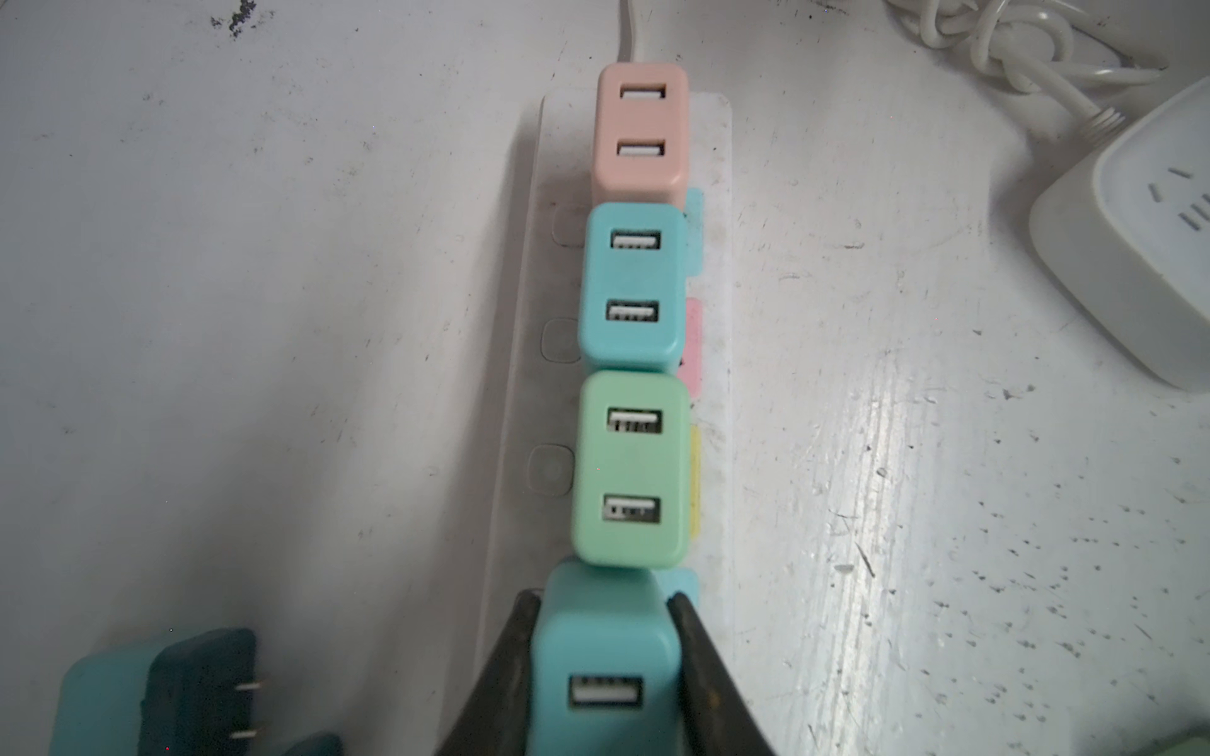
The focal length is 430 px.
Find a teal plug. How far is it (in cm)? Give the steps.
Location: (607, 644)
Endpoints: (531, 655), (680, 668)
Span in the image = √((680 - 531)² + (668 - 655)²) = 150 px
Physical span ≈ 2.5 cm
Depth = focal length · physical span / span in the image = 430 · 2.5 / 150 = 7.2 cm
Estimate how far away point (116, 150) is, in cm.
21.4
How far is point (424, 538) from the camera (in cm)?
16.4
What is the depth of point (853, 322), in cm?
17.8
